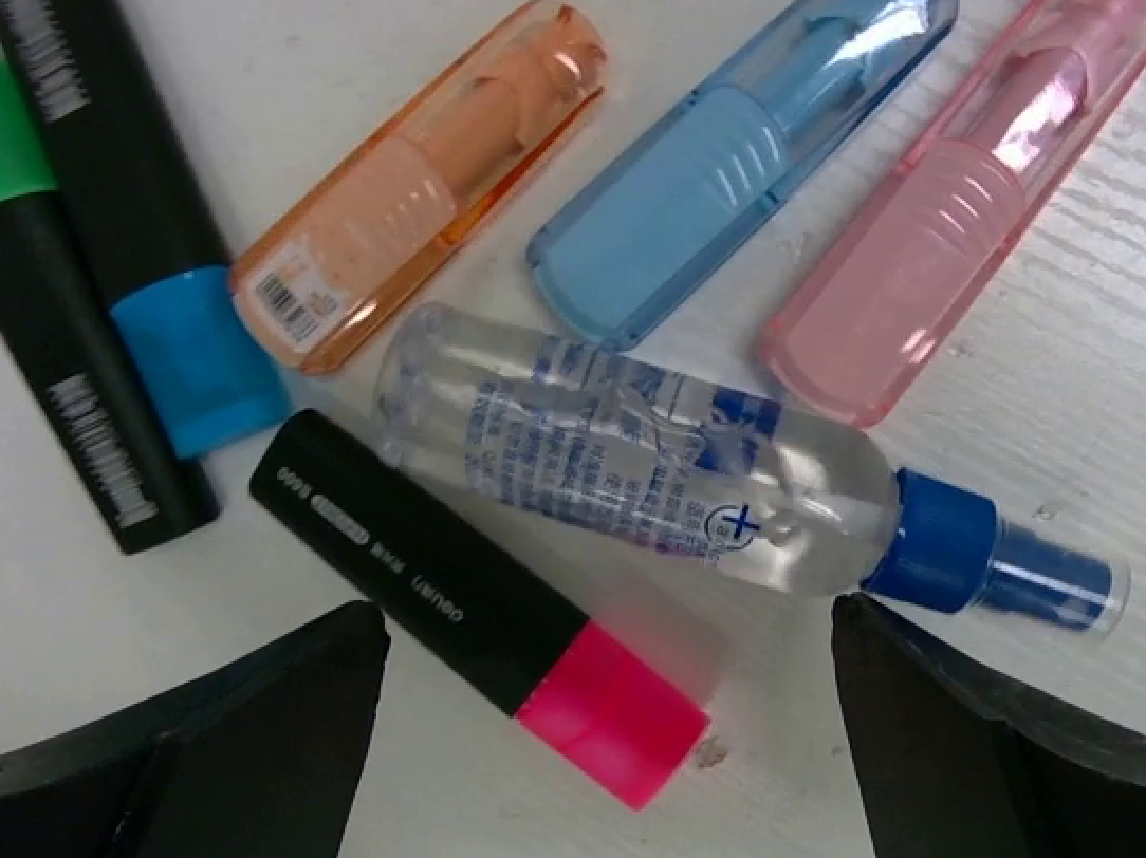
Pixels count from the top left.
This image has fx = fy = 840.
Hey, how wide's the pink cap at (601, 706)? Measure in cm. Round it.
3 cm
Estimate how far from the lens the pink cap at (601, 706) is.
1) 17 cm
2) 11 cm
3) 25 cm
1
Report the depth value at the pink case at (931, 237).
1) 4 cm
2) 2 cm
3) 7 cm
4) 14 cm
4
